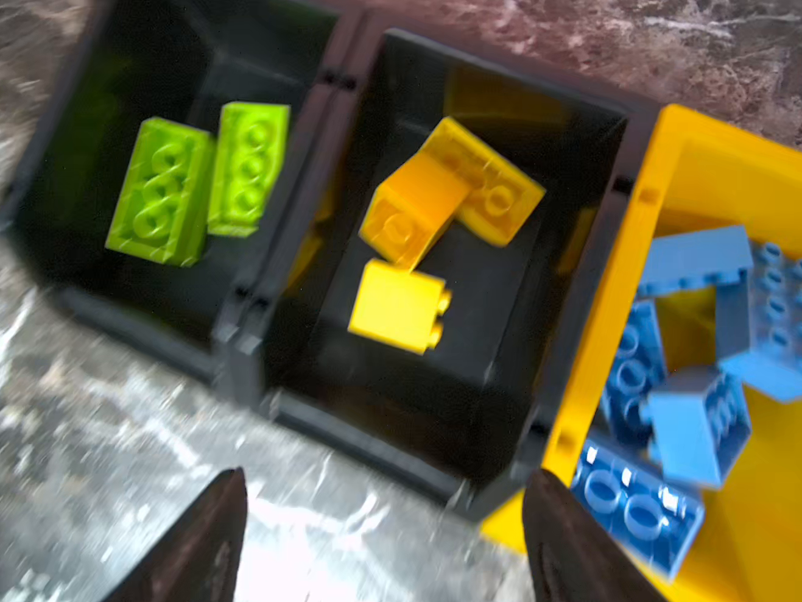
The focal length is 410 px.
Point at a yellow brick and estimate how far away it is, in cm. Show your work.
Position in the image: (399, 306)
Edges: (358, 294), (436, 318)
Size in pixels = sqrt((436 - 358)**2 + (318 - 294)**2) = 82 px
Physical size ~ 3.9 cm
Distance = focal length * physical size / size in pixels = 410 * 3.9 / 82 = 19.5 cm
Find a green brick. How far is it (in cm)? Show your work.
Position in the image: (160, 217)
Edges: (149, 260), (188, 127)
Size in pixels = sqrt((188 - 149)**2 + (260 - 127)**2) = 139 px
Physical size ~ 6.7 cm
Distance = focal length * physical size / size in pixels = 410 * 6.7 / 139 = 19.8 cm
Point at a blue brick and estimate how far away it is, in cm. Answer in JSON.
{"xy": [769, 326], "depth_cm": 17.4}
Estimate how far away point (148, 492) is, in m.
0.232
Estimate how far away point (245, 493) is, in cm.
9.2
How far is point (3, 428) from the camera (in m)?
0.244
